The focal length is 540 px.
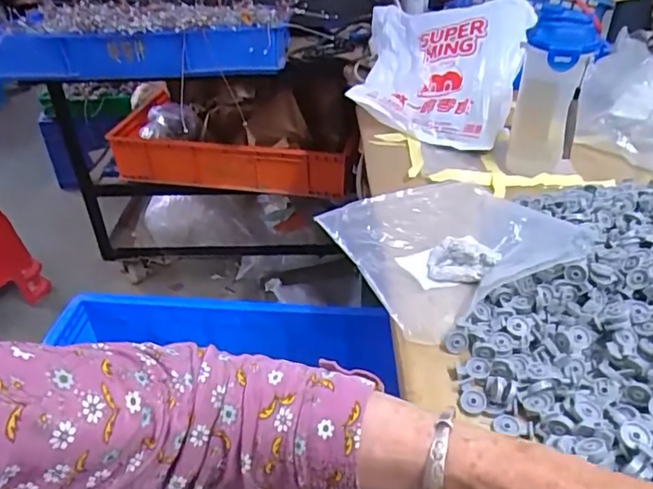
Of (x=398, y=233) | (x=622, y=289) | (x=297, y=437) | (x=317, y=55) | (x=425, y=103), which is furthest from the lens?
(x=317, y=55)

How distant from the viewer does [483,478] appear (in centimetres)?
27.0

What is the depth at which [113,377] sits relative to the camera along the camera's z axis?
288mm

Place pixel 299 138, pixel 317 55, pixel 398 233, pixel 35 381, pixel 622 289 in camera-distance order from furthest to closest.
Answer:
1. pixel 299 138
2. pixel 317 55
3. pixel 398 233
4. pixel 622 289
5. pixel 35 381

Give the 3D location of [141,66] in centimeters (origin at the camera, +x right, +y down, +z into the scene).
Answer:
(-33.0, -31.7, 96.0)

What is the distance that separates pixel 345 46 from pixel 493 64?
0.592 m

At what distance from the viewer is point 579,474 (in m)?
0.257

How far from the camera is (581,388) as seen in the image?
0.427 m

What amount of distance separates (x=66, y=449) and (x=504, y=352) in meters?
0.335

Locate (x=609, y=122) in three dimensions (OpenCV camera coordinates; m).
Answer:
(0.405, -0.175, 0.770)

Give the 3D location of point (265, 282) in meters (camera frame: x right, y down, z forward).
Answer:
(-0.189, 0.117, 1.661)

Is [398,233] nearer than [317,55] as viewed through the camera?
Yes

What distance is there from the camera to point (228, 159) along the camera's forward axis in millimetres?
1299

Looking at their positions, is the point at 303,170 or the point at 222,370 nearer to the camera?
the point at 222,370

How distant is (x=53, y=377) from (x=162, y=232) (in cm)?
146.4

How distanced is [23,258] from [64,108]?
52.6cm

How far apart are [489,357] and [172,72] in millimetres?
769

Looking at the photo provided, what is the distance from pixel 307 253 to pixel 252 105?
451 millimetres

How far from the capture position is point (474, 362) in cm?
44.8

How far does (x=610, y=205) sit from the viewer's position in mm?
566

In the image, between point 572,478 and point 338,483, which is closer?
point 572,478

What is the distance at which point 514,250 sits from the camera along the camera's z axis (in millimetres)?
538

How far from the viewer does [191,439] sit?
0.319 meters
